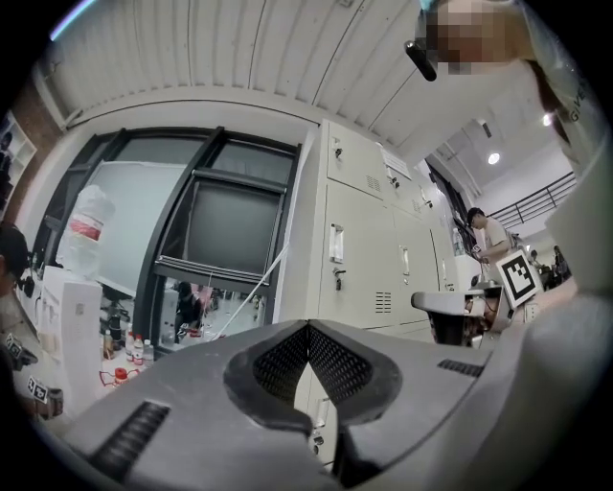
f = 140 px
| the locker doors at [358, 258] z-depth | 40.0 cm. |
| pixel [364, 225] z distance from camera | 44.5 cm. |
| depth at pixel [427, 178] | 82.8 cm. |
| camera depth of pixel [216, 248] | 105.3 cm. |
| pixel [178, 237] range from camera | 97.8 cm. |
